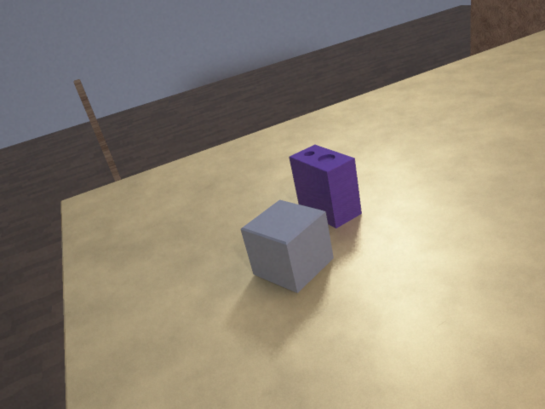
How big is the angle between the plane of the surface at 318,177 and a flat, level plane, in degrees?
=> 90°
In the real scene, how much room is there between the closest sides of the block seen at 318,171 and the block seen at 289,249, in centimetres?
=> 4.2 centimetres
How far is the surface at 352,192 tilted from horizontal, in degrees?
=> 90°
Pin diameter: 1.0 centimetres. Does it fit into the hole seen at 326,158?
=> yes
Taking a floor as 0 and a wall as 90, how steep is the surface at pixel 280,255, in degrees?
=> 90°
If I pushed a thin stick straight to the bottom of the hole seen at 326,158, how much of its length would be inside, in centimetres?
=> 0.3 centimetres
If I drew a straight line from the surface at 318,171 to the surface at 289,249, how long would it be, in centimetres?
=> 10.4 centimetres
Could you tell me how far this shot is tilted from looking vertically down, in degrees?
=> 61°
